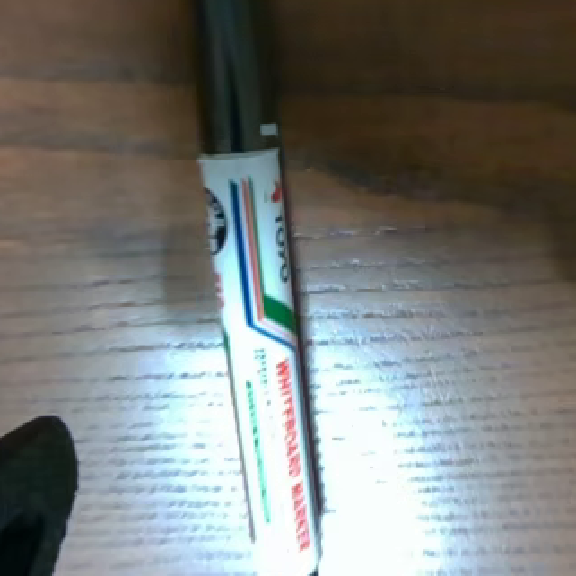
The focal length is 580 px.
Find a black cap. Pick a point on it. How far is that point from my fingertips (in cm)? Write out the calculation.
Where the fingertips would meet: pixel (332, 464), depth ≈ 9.5 cm
Black cap: pixel (241, 43), depth ≈ 10.8 cm
Forward = object depth − fingertip depth = 10.8 − 9.5 = 1.3 cm
Right of the fingertips ≈ -1.7 cm
Down from the fingertips ≈ -7.3 cm
Straight-line distance = √(forward² + right² + down²) = √(1.3² + (-1.7)² + (-7.3)²) = 7.6 cm
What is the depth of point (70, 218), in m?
0.12
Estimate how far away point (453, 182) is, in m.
0.12
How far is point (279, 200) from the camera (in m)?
0.11
